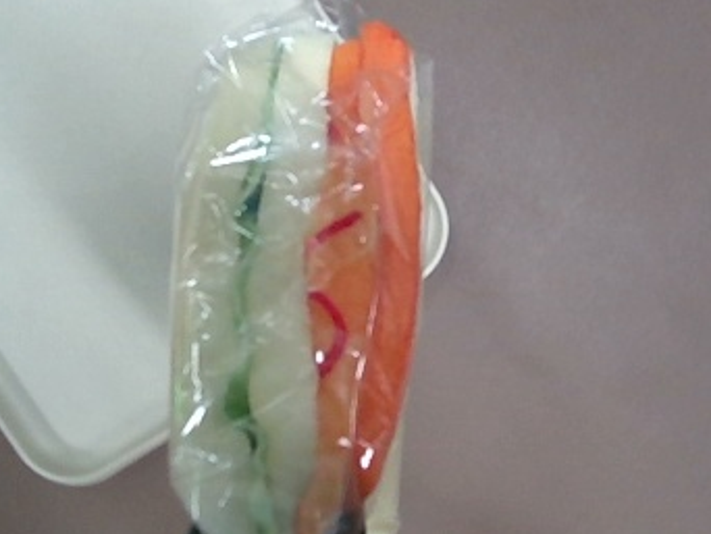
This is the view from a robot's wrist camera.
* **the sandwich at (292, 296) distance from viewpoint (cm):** 14
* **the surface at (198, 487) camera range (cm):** 14
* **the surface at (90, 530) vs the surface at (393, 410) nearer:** surface at (393, 410)
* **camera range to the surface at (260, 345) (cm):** 14
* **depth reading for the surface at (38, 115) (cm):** 42
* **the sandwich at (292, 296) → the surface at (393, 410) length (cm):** 3
